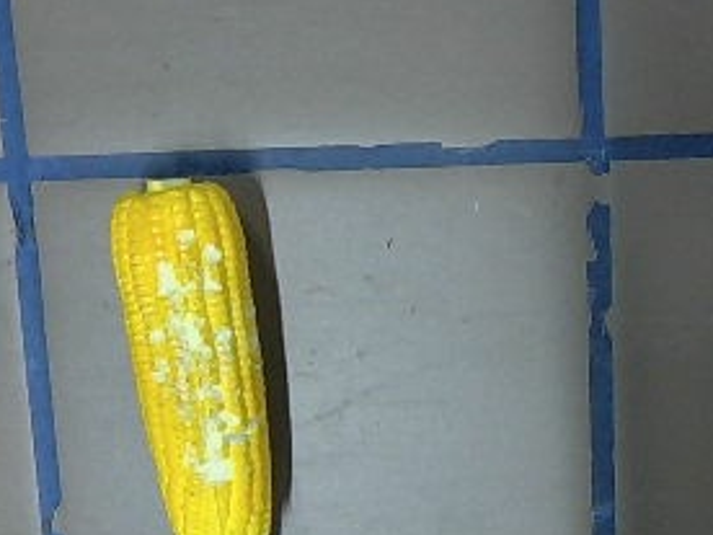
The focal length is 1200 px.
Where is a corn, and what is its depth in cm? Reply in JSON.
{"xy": [176, 233], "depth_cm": 45.0}
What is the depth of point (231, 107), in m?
0.486
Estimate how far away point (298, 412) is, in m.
0.508
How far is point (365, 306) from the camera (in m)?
0.499
